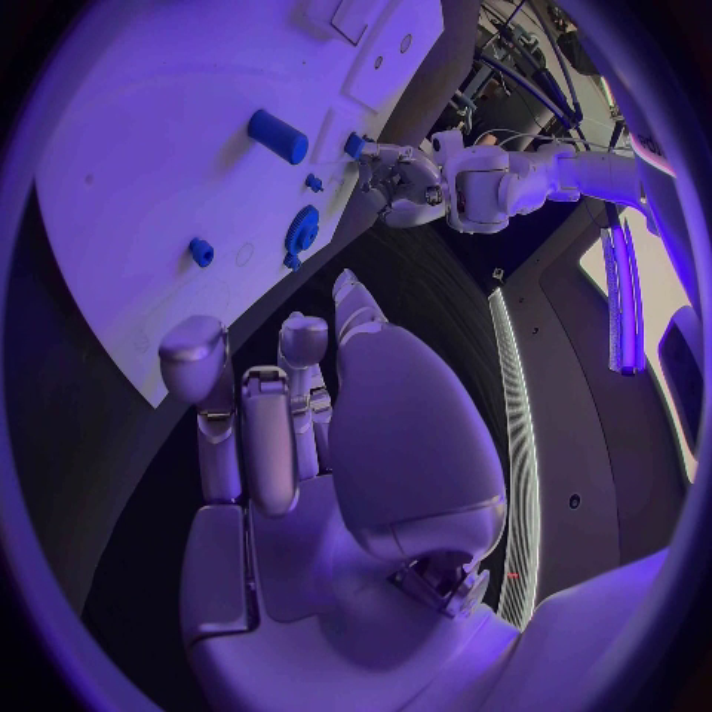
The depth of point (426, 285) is 5 ft.
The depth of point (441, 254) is 7 ft.
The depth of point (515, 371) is 5 ft.
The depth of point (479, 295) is 7 ft.
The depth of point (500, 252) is 7 ft.
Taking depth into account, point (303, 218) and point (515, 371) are 7 ft apart.
